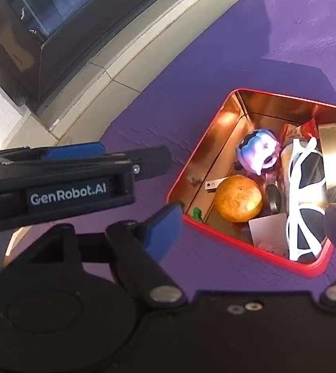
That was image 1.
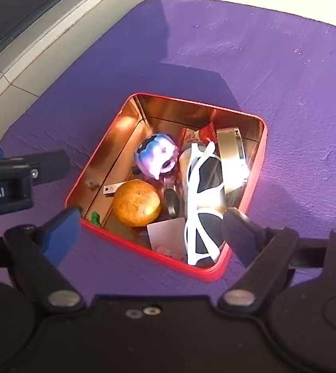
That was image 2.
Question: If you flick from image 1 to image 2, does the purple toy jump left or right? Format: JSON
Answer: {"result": "left"}

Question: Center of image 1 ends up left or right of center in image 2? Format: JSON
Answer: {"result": "left"}

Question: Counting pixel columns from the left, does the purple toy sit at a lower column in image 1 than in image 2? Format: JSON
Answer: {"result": "no"}

